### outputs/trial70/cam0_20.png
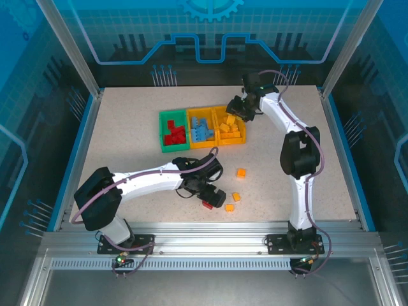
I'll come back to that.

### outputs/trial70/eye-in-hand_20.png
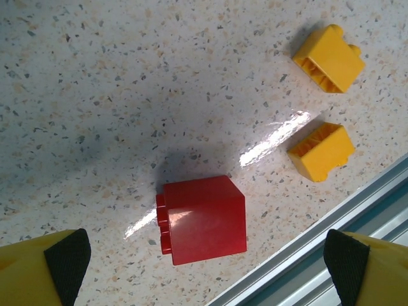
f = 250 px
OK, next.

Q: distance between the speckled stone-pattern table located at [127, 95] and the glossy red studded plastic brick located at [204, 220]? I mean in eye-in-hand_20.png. 74 mm
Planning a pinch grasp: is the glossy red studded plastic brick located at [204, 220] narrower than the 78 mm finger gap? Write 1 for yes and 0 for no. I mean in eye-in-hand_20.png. 1
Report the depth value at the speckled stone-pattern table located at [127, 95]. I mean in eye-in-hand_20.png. 127 mm
